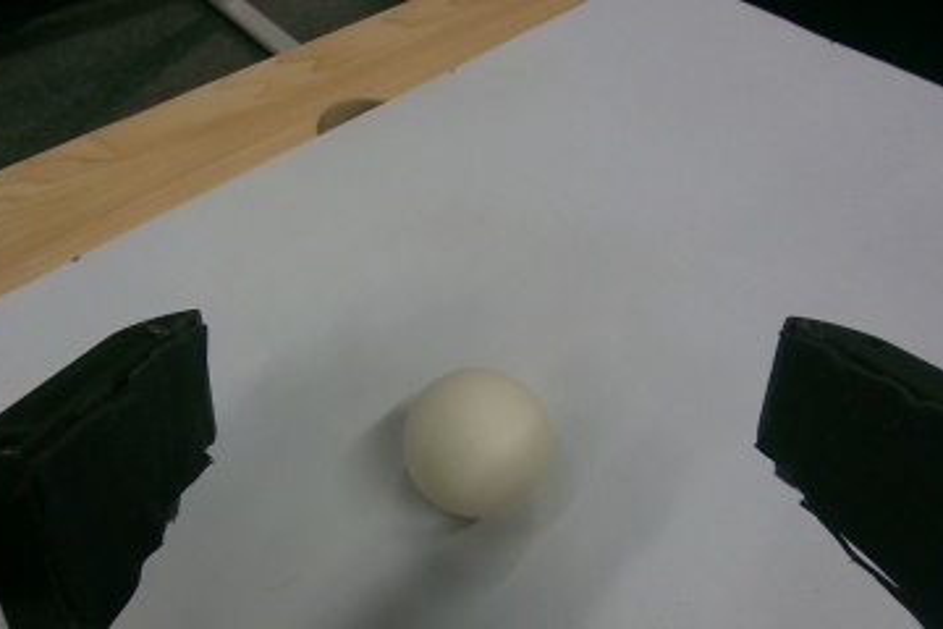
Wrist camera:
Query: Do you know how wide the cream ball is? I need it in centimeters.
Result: 4.0 centimeters
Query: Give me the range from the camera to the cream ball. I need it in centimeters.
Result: 14.1 centimeters
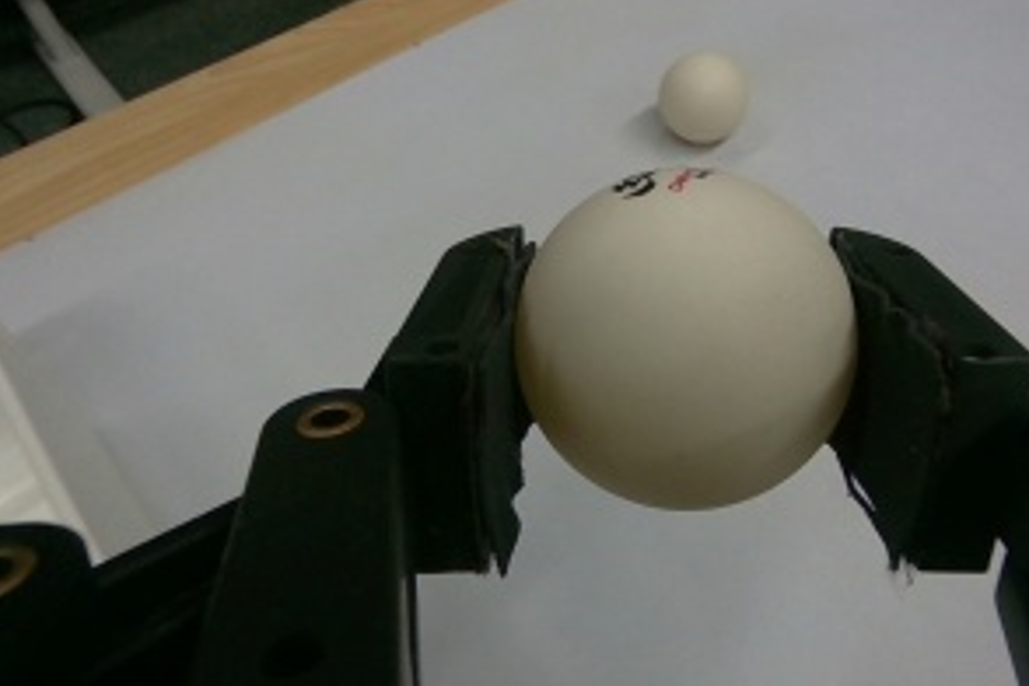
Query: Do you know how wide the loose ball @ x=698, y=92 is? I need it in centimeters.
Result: 3.8 centimeters
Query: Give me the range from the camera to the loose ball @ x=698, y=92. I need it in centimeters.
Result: 32.9 centimeters
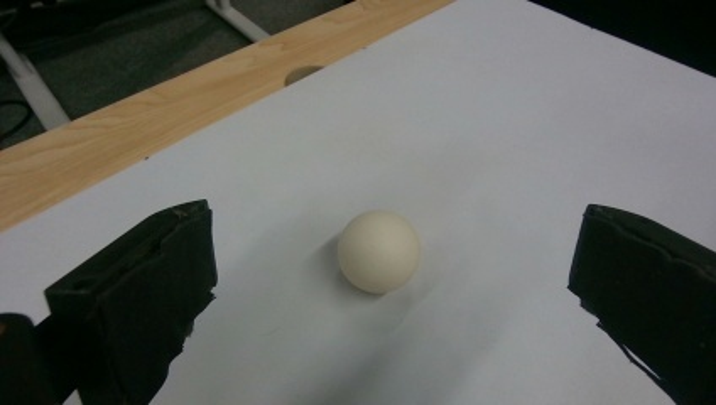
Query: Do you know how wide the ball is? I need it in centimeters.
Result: 4.0 centimeters
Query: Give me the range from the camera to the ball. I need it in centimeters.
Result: 16.4 centimeters
